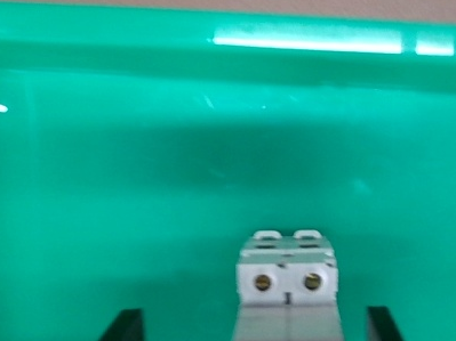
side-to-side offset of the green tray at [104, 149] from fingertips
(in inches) 2.7in to the left.
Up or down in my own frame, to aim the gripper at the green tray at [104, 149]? Up.
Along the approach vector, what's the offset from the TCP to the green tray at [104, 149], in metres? 0.043m.
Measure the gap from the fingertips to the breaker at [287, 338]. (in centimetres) 2.3cm.
